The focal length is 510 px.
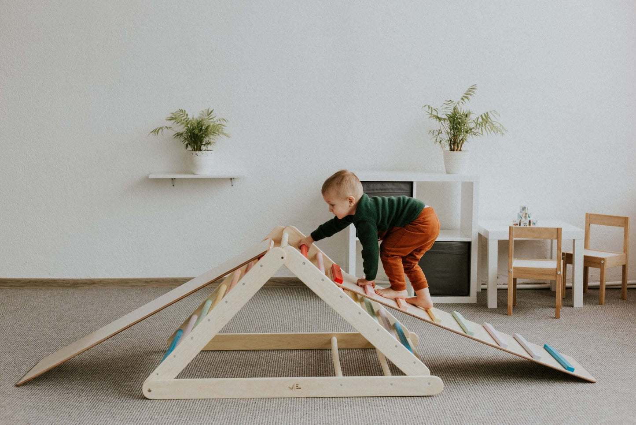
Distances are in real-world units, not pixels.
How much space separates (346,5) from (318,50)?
14.0 inches

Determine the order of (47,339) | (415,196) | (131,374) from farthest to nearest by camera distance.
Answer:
(415,196) → (47,339) → (131,374)

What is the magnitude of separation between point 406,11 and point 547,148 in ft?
4.62

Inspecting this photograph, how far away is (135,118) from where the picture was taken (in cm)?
358

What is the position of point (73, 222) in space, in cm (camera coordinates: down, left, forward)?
(7, 176, 365)

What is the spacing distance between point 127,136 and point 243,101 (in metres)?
0.86

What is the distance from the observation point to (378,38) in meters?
3.54

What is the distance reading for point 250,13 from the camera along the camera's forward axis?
11.6 feet

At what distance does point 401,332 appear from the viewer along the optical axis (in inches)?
87.7

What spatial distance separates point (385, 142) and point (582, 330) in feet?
5.65

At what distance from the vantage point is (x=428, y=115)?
3594 millimetres

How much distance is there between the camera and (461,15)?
139 inches

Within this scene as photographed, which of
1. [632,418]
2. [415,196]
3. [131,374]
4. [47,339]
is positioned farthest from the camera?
[415,196]

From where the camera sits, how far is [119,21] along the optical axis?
3516 millimetres

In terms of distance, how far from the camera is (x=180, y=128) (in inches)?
142

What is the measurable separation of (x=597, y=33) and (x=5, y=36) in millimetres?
4135

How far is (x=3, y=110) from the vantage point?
3.57 m

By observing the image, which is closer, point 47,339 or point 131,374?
point 131,374

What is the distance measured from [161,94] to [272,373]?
2220mm

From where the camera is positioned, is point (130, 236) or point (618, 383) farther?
point (130, 236)

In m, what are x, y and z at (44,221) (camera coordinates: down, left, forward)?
(0.07, 1.97, 3.65)

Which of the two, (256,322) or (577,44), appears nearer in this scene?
(256,322)

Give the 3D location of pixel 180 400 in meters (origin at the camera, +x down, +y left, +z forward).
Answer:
(0.74, 0.54, 2.01)
